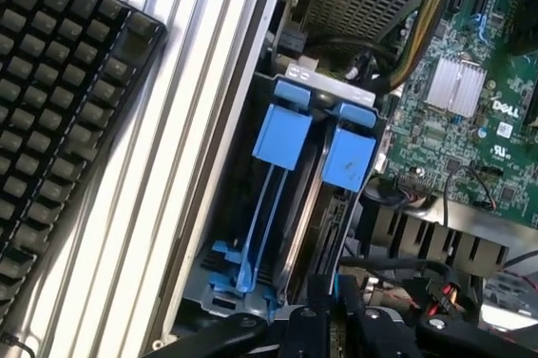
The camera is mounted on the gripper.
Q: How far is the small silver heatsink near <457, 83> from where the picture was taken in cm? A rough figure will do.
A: 32
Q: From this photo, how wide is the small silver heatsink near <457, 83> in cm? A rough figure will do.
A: 4
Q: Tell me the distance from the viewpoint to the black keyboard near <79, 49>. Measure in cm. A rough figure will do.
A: 28
